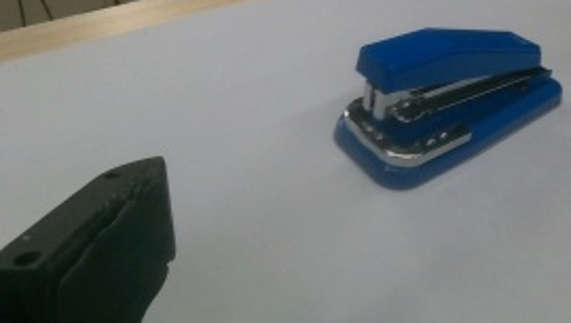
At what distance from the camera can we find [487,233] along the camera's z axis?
19.1cm

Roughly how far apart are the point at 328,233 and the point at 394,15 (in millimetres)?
216

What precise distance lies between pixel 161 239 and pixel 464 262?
137 mm

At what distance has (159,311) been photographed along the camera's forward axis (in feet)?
0.579

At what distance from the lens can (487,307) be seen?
0.547ft

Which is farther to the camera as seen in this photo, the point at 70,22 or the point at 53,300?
the point at 70,22

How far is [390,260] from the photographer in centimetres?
18.5

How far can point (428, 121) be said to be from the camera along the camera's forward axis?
217 millimetres

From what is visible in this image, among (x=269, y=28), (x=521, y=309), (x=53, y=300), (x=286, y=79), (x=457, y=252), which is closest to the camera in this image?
(x=53, y=300)

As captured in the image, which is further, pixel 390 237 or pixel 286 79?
pixel 286 79

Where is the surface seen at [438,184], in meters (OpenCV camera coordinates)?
(0.073, 0.011, 0.213)

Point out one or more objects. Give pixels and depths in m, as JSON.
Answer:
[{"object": "stapler", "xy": [451, 100], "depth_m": 0.219}]

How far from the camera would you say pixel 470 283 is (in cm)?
17.5

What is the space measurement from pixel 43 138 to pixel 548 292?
0.251 meters

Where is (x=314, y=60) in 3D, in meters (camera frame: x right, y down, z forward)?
(0.019, -0.067, 0.301)

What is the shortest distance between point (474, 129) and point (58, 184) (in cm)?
20.4

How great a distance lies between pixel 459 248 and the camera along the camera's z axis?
0.612ft

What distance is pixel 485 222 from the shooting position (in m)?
0.195
